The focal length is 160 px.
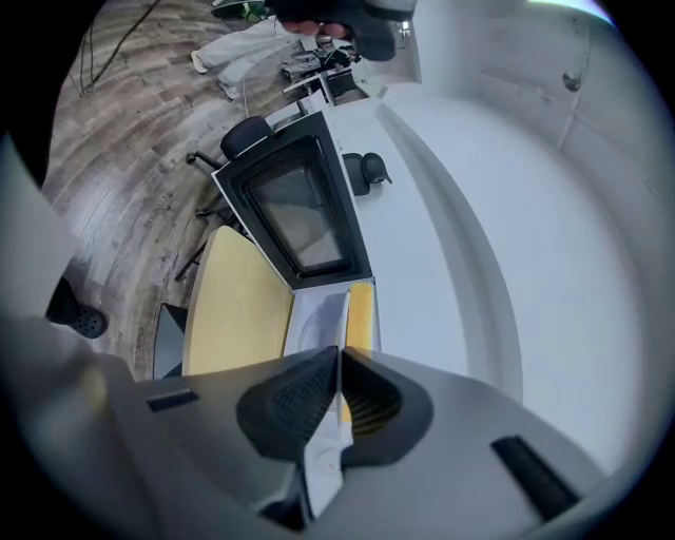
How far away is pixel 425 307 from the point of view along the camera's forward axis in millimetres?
687

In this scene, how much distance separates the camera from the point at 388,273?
804mm

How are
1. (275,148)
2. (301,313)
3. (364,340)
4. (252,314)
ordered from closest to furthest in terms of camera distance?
1. (364,340)
2. (275,148)
3. (252,314)
4. (301,313)

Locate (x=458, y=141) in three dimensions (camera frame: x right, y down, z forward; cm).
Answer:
(89.1, -98.4, 85.6)

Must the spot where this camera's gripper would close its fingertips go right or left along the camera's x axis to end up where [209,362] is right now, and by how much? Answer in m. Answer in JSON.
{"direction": "left", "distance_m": 0.221}

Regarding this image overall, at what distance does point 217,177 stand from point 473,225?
99.9 centimetres

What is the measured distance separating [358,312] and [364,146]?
181.3 centimetres

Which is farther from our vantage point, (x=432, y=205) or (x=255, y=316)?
(x=432, y=205)

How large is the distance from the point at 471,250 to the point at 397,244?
0.413 metres

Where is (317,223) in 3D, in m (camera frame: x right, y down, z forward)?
(-0.050, -0.099, 0.323)

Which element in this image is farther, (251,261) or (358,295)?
(251,261)

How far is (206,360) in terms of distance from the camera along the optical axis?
20.0 cm

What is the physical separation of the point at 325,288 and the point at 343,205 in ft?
0.784

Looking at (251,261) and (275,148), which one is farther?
(251,261)

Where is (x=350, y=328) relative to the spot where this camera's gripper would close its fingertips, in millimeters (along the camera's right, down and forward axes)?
(14, -5, 21)

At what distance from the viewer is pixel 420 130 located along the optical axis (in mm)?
1029

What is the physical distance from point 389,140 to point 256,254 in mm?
1724

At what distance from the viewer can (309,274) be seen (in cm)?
42.5

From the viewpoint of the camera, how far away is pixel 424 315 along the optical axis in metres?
0.674

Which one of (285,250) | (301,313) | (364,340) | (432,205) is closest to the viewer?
(364,340)

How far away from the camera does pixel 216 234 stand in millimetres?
268

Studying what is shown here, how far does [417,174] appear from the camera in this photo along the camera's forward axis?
102.4cm

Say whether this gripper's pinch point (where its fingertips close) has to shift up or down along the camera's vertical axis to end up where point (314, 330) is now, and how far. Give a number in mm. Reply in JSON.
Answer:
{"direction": "down", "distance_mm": 131}

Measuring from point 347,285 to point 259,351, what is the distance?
270 mm

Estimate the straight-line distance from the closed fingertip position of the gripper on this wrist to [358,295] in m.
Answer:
0.052

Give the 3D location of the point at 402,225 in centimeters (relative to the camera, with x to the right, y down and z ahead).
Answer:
(35.9, -26.7, 89.3)

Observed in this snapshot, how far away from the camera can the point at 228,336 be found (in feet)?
0.838
